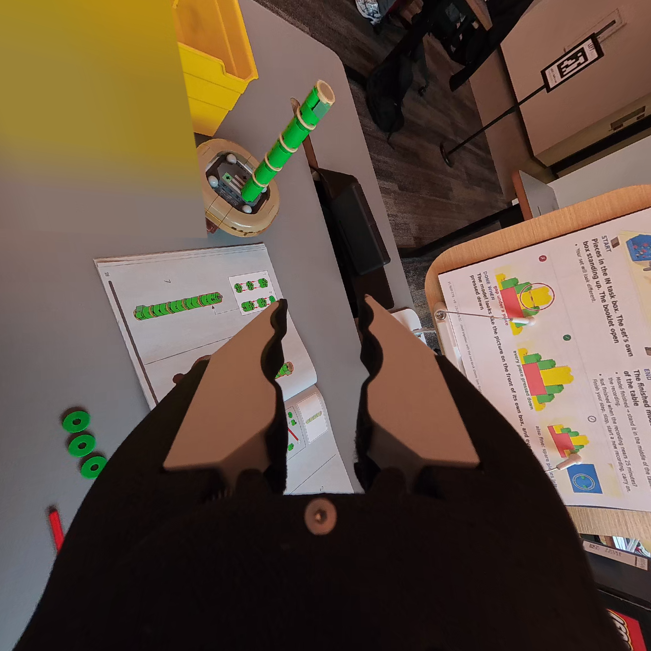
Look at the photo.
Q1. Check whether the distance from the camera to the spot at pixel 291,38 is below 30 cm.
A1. No.

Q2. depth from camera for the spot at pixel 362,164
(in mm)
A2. Approximately 533 mm.

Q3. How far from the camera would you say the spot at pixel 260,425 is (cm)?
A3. The camera is 7.1 cm from the spot at pixel 260,425.

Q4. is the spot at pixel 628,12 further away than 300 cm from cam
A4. Yes.

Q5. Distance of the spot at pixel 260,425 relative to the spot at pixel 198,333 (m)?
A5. Roughly 0.243 m in a straight line.

